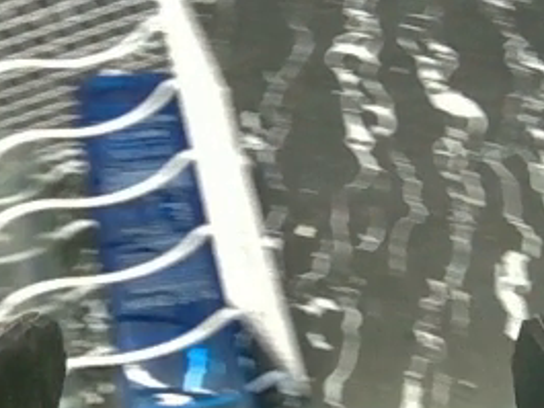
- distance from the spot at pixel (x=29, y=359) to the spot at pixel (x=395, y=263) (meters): 0.39
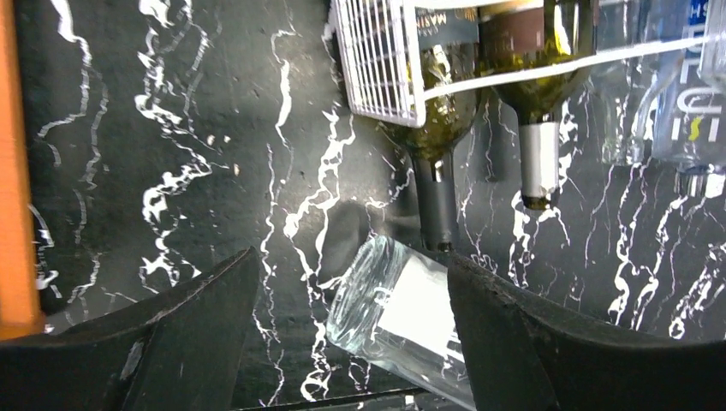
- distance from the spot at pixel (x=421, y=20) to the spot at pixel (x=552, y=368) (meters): 0.20
